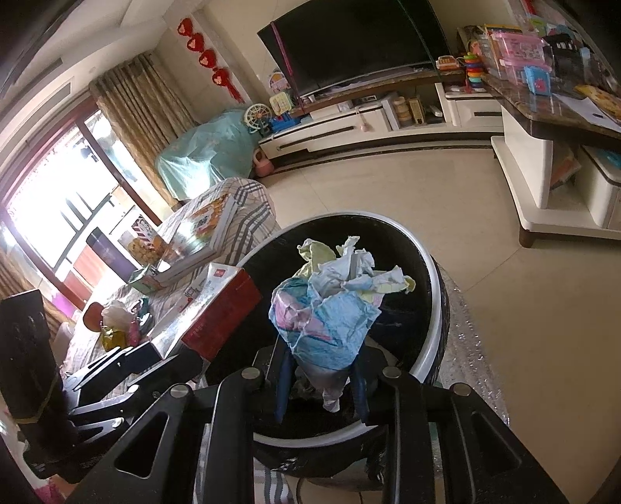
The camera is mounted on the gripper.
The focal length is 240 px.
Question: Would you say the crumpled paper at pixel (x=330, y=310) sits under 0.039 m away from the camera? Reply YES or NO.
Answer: NO

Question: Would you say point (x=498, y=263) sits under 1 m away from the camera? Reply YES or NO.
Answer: YES

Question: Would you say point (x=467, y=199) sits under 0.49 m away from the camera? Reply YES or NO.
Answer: NO

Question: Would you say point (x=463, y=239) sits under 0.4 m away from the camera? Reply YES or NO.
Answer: NO

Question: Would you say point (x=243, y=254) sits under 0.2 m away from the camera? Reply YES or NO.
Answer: NO

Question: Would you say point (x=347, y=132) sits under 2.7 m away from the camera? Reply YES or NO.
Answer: YES

